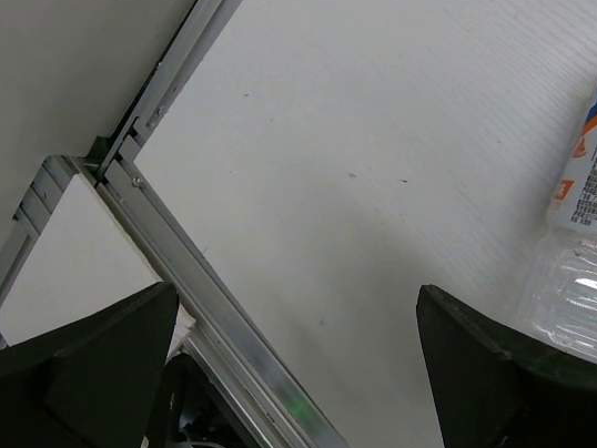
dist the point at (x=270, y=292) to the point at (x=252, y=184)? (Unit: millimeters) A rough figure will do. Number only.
81

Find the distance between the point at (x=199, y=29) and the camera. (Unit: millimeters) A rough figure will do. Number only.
354

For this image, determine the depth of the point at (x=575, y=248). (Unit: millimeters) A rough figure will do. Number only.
185

